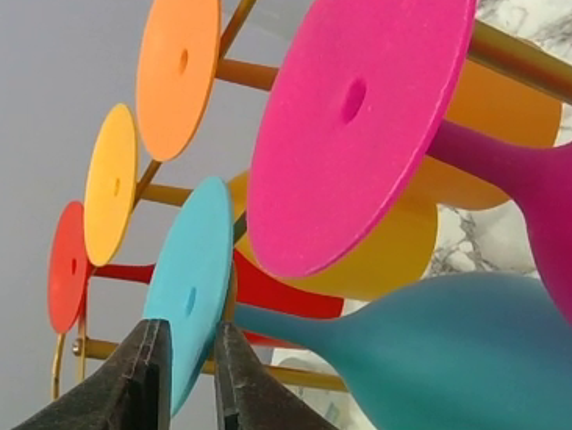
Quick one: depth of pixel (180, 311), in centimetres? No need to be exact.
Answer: That's 17 centimetres.
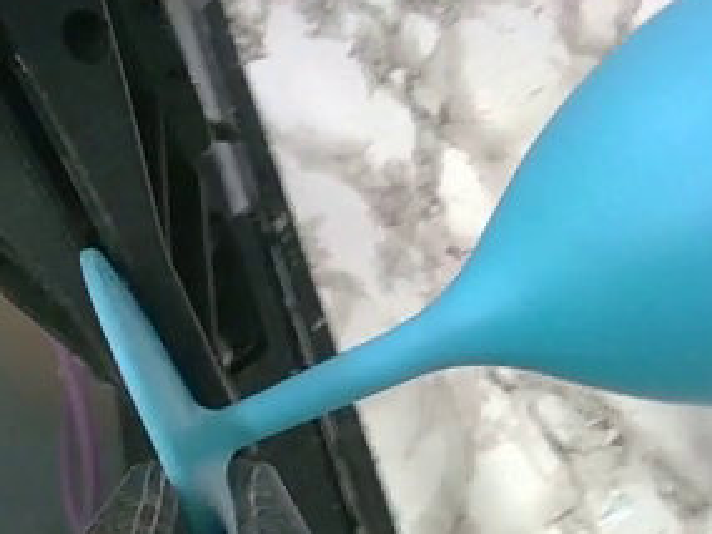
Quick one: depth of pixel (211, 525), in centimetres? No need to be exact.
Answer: That's 14 centimetres.
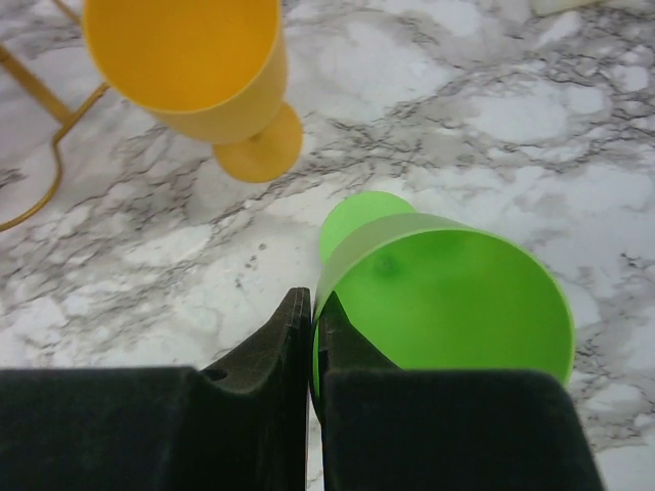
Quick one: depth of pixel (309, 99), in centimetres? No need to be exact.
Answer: That's 33 centimetres.
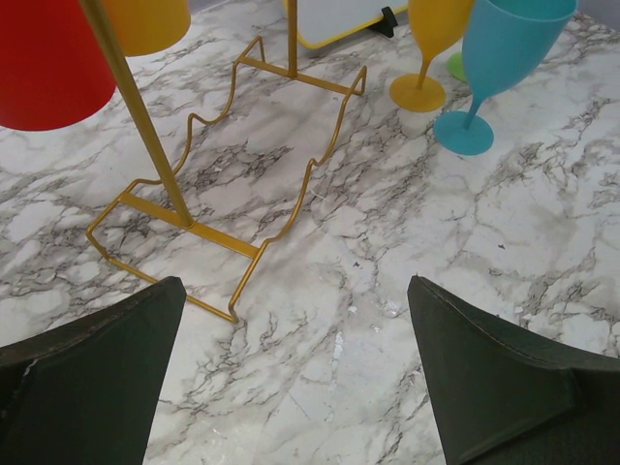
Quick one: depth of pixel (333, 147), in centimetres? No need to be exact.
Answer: That's 46 centimetres.
